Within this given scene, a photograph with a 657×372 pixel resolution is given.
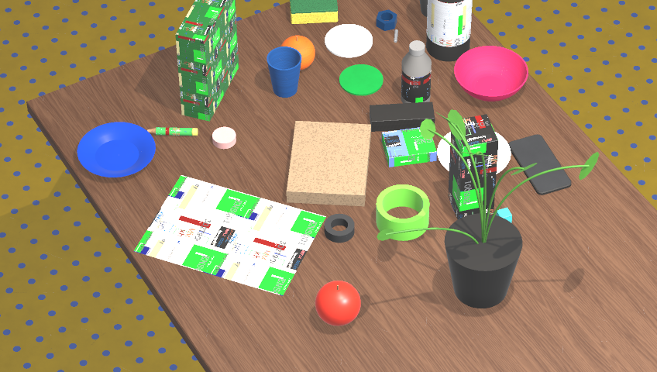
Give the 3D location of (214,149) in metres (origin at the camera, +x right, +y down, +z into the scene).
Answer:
(-0.218, -0.071, 4.126)

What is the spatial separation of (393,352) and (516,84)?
71.3cm

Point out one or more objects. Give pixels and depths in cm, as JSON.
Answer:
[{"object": "marker", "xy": [173, 131], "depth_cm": 414.2}, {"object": "phone", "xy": [545, 161], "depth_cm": 408.4}]

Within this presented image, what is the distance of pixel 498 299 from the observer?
12.577 feet

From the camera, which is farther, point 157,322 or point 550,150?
point 157,322

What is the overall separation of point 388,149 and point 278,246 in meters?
0.307

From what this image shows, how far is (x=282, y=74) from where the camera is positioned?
13.667 feet

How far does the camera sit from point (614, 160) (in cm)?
511.0

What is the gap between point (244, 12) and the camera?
549.0cm

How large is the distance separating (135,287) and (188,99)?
81.4 cm

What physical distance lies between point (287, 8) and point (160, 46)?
105.4 cm

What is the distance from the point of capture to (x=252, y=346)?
3.785 m

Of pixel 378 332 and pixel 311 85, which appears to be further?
pixel 311 85

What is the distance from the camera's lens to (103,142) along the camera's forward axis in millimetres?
4134

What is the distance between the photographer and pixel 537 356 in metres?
3.764

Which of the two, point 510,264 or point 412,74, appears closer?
point 510,264

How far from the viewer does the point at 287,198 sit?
13.183 ft

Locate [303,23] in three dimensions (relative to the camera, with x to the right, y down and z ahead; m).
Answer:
(-0.051, -0.331, 4.372)
